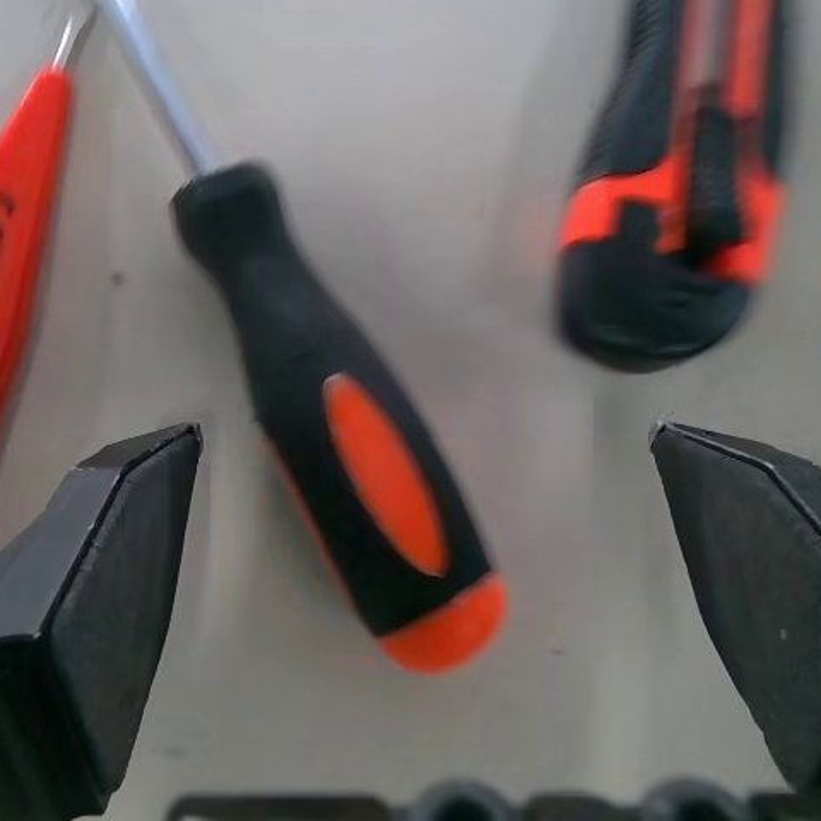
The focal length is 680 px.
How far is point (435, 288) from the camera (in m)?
0.118
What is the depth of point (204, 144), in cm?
11.1
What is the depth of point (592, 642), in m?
0.111
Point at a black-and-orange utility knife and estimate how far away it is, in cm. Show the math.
Position in the image: (676, 200)
Edges: (585, 157), (780, 202)
Size in the image = sqrt((780 - 585)^2 + (202 - 157)^2) = 200 px
Physical size ≈ 3.4 cm
Distance from the camera = focal length * physical size / size in the image = 680 * 3.4 / 200 = 11.6 cm
